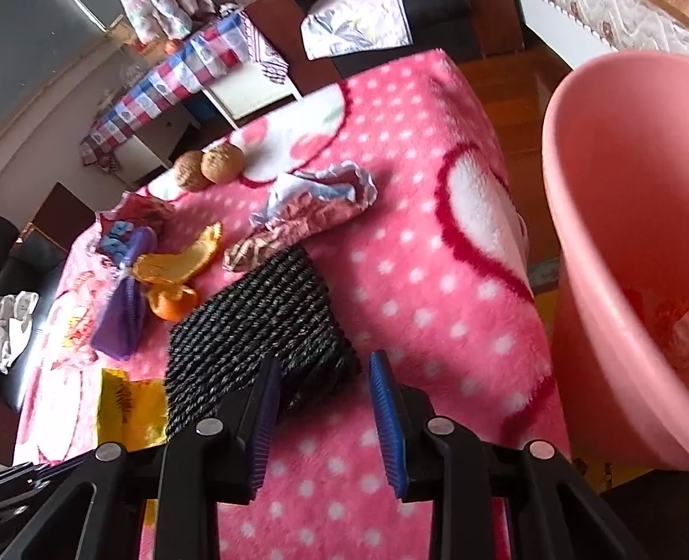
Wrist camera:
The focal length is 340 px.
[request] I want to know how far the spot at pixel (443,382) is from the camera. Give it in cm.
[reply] 11.6 centimetres
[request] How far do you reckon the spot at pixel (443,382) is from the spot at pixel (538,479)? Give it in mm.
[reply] 59 millimetres
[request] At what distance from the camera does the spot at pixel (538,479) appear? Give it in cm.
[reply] 5.8 centimetres
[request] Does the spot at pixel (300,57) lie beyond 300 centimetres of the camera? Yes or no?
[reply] No
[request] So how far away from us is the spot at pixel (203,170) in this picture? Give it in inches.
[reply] 10.0 inches
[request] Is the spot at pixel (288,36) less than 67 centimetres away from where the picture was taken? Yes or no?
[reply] No
